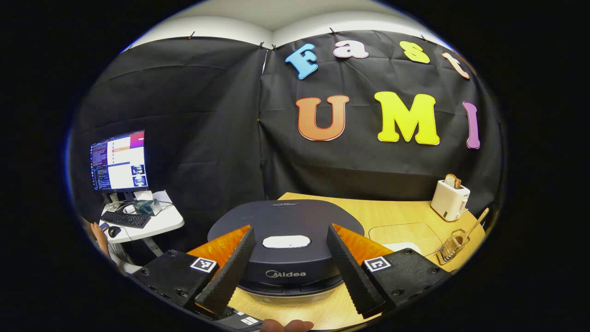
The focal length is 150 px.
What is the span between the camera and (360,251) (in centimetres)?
8.7

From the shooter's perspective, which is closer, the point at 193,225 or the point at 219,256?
the point at 219,256

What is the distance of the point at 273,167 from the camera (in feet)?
3.002

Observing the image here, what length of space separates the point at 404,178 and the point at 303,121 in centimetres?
64.3

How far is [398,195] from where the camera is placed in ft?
2.029

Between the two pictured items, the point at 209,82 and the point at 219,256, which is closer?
the point at 219,256

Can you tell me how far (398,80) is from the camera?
1.514ft

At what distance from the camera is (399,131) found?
538mm

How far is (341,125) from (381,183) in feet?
1.281

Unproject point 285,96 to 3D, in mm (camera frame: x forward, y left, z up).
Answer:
(826, 56, 509)

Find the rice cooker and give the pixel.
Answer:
(286, 240)

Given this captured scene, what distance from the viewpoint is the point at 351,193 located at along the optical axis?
73.2cm

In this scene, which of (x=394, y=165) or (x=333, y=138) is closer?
(x=394, y=165)

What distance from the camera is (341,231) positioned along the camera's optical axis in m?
0.127

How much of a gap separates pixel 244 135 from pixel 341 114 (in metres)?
0.599

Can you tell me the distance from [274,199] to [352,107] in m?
0.787

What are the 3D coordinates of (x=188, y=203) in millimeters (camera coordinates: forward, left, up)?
(720, 666, -256)

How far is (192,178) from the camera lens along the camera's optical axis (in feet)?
2.396
